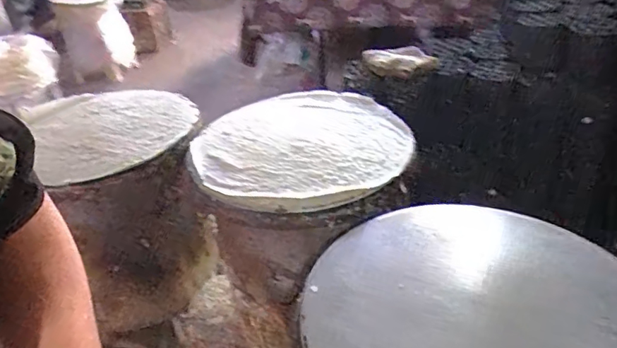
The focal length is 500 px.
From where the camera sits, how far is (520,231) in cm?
66.4

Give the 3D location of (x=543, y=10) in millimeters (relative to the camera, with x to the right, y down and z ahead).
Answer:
(533, -372, 1127)

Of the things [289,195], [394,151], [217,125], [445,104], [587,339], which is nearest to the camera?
[587,339]

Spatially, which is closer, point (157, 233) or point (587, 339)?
point (587, 339)

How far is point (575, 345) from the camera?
51.6 cm

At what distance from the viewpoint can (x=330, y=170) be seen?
822 mm

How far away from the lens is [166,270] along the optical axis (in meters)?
1.070

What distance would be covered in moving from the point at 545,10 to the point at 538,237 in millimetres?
688

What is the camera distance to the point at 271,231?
2.555 ft

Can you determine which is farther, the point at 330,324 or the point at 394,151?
the point at 394,151

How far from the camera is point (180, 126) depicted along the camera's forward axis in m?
1.018

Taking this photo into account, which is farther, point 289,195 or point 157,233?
point 157,233

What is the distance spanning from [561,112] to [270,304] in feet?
2.305

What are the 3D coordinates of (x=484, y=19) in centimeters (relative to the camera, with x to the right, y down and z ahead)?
(67.6, -59.3, 190.5)

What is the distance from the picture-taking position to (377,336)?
0.545 m

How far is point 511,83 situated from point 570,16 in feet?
0.681

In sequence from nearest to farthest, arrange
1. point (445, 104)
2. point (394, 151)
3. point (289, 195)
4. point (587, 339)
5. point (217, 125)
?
point (587, 339) → point (289, 195) → point (394, 151) → point (217, 125) → point (445, 104)

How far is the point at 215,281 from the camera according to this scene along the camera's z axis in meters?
1.165

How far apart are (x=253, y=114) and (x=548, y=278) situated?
63.4cm

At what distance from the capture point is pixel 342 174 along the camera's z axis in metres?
0.810

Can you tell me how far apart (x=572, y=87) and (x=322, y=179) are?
0.577 metres

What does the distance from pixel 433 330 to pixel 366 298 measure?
0.273 feet

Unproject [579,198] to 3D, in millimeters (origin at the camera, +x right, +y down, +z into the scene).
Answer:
(568, 50, 1060)
